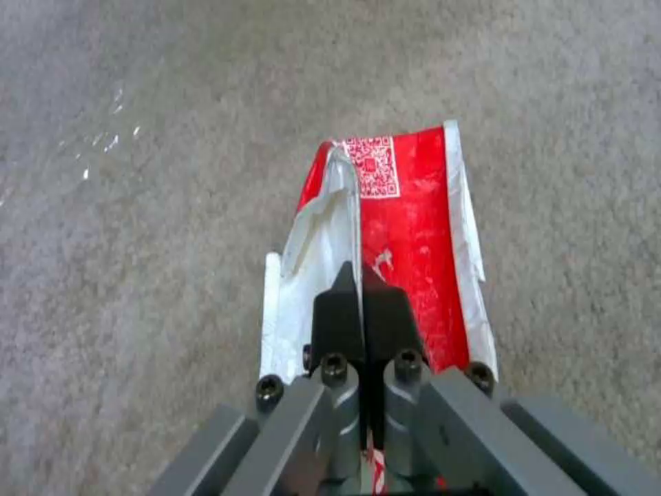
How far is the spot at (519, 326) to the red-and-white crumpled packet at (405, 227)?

5.8 cm

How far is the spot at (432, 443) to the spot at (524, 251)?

10.4 cm

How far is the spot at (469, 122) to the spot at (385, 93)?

4.6 cm

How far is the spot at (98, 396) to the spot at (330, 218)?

12.9 cm

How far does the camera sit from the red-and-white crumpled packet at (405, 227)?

15.6 cm

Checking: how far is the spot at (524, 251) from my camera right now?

15.2 cm

